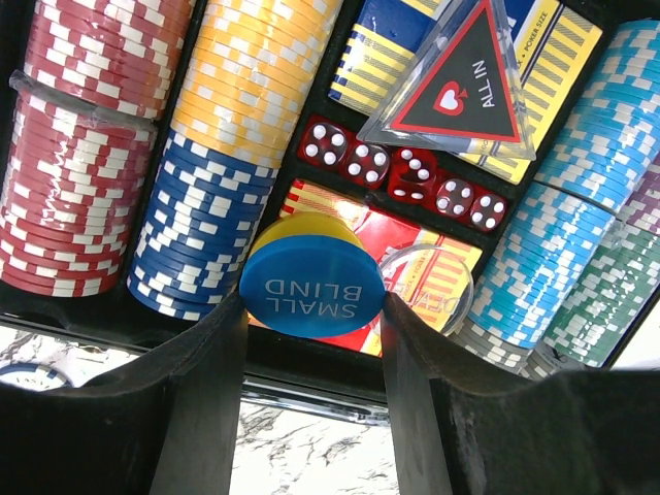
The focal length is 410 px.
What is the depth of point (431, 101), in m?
0.144
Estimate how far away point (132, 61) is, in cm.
11.7
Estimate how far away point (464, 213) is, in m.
0.175
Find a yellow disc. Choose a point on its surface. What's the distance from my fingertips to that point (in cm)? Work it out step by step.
Where the fingertips would meet: pixel (316, 303), depth ≈ 14.9 cm
Yellow disc: pixel (237, 152), depth ≈ 12.8 cm
Ahead = object depth − fingertip depth = 12.8 − 14.9 = -2.1 cm
Right of the fingertips ≈ -2.4 cm
Down from the fingertips ≈ -5.1 cm
Total distance = √(ahead² + right² + down²) = √((-2.1)² + (-2.4)² + (-5.1)²) = 6.0 cm
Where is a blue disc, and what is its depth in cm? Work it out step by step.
Pixel: (177, 143)
Edges: (168, 141), (266, 178)
Size in the image = √((266 − 168)² + (178 − 141)²) = 105 px
Physical size ≈ 3.4 cm
Depth = focal length × physical size / size in the image = 410 × 3.4 / 105 = 13.3 cm
